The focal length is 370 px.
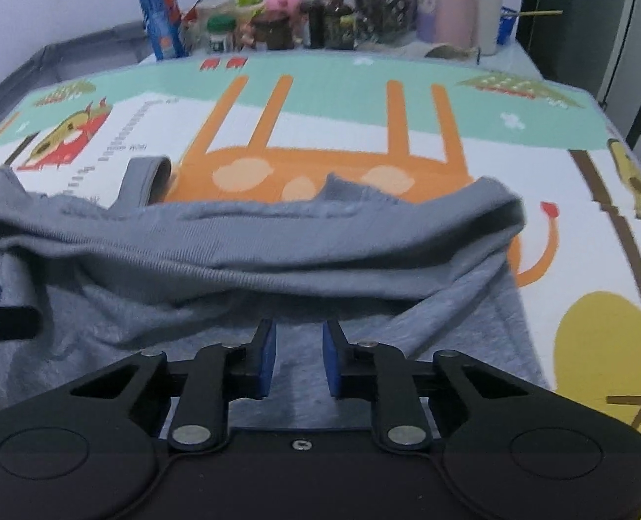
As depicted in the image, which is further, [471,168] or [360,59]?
[360,59]

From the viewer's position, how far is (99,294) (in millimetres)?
196

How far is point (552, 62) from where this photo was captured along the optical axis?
6.068ft

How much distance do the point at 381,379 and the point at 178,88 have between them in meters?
0.549

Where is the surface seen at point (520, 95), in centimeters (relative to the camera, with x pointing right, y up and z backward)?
(29.7, 23.8, -44.6)

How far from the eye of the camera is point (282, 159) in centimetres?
36.3

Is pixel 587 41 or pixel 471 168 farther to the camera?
pixel 587 41

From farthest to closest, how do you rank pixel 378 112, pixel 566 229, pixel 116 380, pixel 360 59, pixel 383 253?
pixel 360 59 → pixel 378 112 → pixel 566 229 → pixel 383 253 → pixel 116 380

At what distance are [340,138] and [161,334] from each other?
0.914ft

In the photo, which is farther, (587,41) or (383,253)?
(587,41)

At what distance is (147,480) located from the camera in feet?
0.142

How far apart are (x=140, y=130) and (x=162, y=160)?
170 mm

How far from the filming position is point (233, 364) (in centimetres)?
9.0

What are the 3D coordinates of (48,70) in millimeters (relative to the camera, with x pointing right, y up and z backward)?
(-1382, 963, -1321)

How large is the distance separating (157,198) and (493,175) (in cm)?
33.0

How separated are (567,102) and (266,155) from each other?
1.525 ft

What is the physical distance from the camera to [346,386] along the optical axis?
3.56 inches

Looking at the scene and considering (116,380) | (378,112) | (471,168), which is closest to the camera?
(116,380)

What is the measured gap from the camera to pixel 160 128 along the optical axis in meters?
0.423

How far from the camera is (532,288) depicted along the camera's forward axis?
252 mm

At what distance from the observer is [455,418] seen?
0.226 ft

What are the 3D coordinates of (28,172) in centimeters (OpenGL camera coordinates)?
(-40.4, 11.9, -38.5)

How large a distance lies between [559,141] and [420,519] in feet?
1.584
